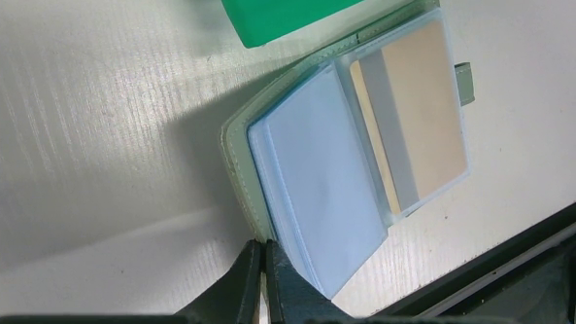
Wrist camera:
How much lateral travel brings the tool tip in line with the wallet @ <353, 139>?
Answer:
4.1 centimeters to the right.
Looking down the gripper's axis, how far ahead of the tips is the wallet @ <353, 139>?
Answer:
5.3 centimeters.
